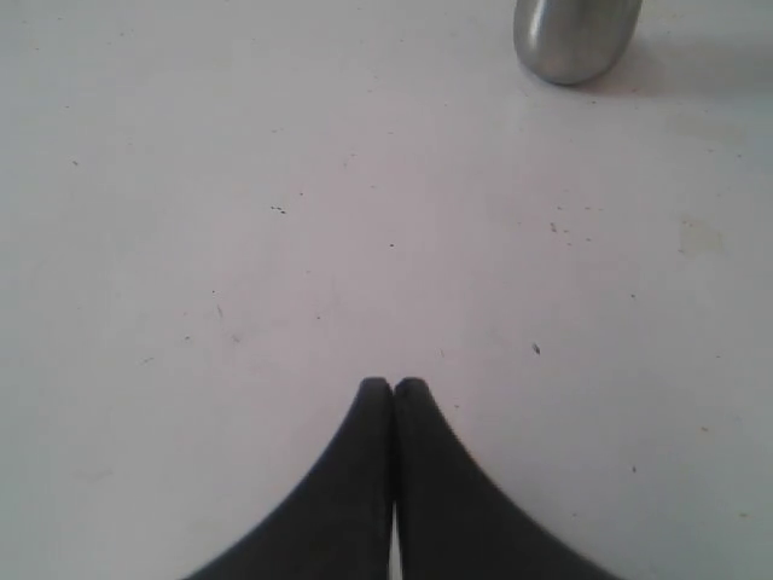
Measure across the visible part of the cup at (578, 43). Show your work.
Real span ≈ 7.0 cm
Edge pixels: (515, 43), (628, 43)
Apparent span = 628 - 515 = 113 px
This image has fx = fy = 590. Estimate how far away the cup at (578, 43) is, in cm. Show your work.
Depth = focal length * real span / apparent span = 590 * 7.0 / 113 = 36.5 cm
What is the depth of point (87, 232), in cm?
31.0
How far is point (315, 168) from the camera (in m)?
0.344
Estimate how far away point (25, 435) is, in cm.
23.7
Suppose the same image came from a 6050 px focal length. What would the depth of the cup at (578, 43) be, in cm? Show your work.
Depth = focal length * real span / apparent span = 6050 * 7.0 / 113 = 374.8 cm
